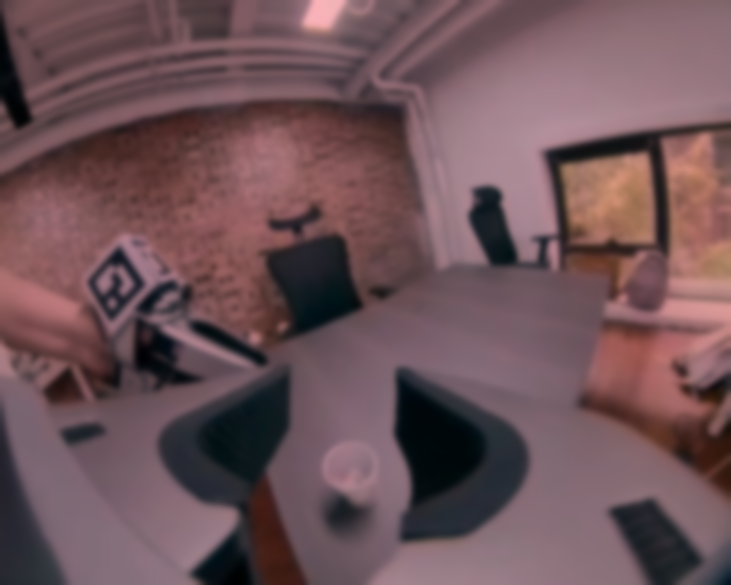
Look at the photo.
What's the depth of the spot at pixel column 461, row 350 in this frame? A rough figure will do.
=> 2 ft
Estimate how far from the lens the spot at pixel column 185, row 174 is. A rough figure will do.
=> 4 ft
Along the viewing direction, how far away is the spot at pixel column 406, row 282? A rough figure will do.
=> 8 ft
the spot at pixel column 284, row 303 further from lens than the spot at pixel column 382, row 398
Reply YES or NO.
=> YES
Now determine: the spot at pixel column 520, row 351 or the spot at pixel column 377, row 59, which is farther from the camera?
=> the spot at pixel column 377, row 59
